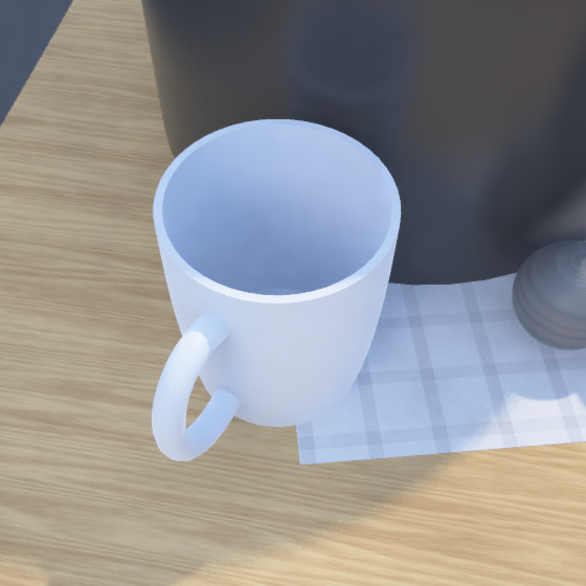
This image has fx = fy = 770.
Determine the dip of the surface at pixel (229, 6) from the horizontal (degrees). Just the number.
89
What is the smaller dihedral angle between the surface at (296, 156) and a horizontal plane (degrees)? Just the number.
90
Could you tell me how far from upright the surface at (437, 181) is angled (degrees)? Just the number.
1
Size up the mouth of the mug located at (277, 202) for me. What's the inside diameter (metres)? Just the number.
0.070
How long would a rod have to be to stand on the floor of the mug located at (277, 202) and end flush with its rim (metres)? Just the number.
0.086
